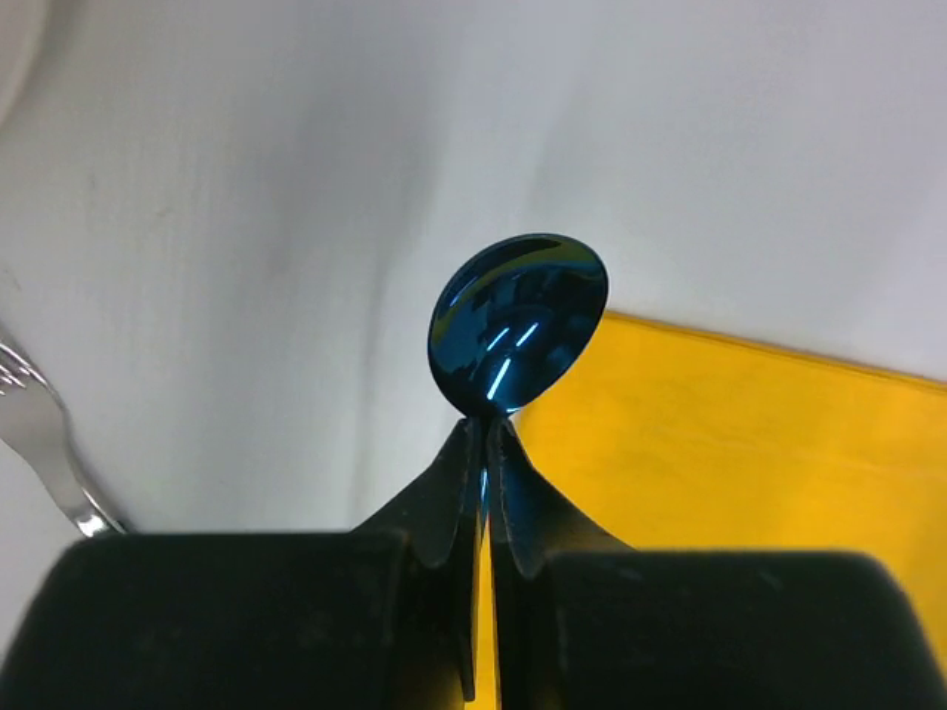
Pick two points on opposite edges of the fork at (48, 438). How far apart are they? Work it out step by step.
Actual span ~ 1.9 cm
Edges: (20, 453), (68, 428)
Span in pixels = sqrt((68 - 20)**2 + (453 - 428)**2) = 54 px
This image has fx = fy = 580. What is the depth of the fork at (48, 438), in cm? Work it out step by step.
Depth = focal length * actual span / span in pixels = 580 * 1.9 / 54 = 20.4 cm
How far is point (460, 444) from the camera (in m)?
0.12
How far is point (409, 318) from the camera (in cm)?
20.5
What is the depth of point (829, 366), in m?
0.24
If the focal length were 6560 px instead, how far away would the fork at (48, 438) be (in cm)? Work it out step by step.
Depth = focal length * actual span / span in pixels = 6560 * 1.9 / 54 = 230.8 cm
